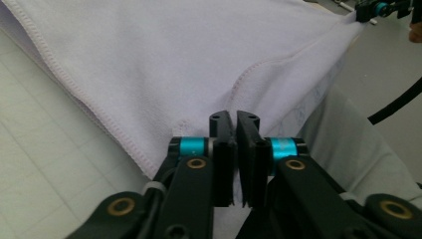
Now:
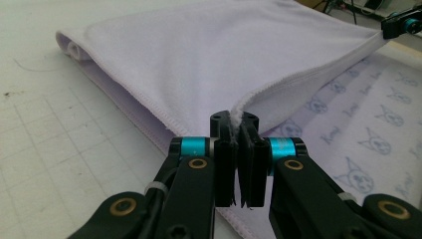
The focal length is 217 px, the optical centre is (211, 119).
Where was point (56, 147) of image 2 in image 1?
out of view
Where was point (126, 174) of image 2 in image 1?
[14, 88]
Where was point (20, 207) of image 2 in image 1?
out of view
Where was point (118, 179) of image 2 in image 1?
[3, 91]
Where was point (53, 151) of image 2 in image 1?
out of view
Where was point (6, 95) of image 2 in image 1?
out of view
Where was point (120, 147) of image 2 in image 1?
[10, 65]
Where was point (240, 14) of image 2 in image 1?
out of view
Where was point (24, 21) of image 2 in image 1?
out of view
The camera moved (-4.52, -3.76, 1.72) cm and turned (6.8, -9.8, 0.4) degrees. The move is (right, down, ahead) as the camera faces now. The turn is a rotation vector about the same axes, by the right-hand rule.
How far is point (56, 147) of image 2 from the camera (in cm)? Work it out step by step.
Match in image 1: out of view, so can't triangulate
Depth by eye ≈ 14.6 cm
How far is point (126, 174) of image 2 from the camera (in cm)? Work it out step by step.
Match in image 1: (14, 88)
Lens distortion: small
With the camera's turn undone = (14, 88) rotated by (-6.8, 9.8, -0.4) degrees = (74, 117)
Disparity in y = 117 − 174 = -57 px
Pixels from centre = 117 − 119 = -2 px
Depth = (focal length × move down − pixels from centre × move ahead) / disparity = (217 × (-3.76) − (-2) × 1.72) / (-57) = (-815.92 − (-3.44)) / (-57) = -812.48 / (-57) = 14.3 cm
